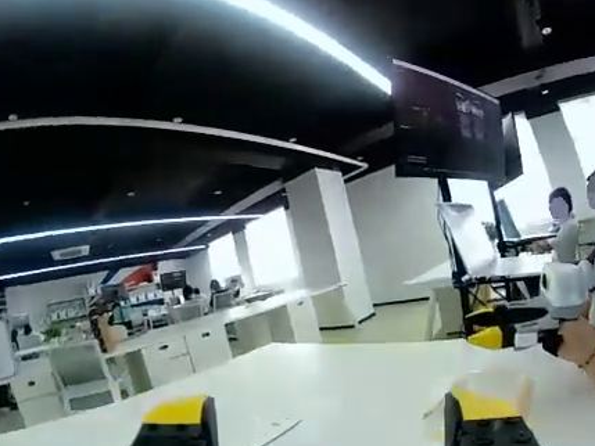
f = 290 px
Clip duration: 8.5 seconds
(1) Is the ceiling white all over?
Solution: No, it's mostly black.
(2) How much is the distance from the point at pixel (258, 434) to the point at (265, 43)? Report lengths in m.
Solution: 2.61 m
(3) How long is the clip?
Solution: 8.5 seconds
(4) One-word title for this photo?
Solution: Office
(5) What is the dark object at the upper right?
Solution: It is a large screen mounted on a stand.
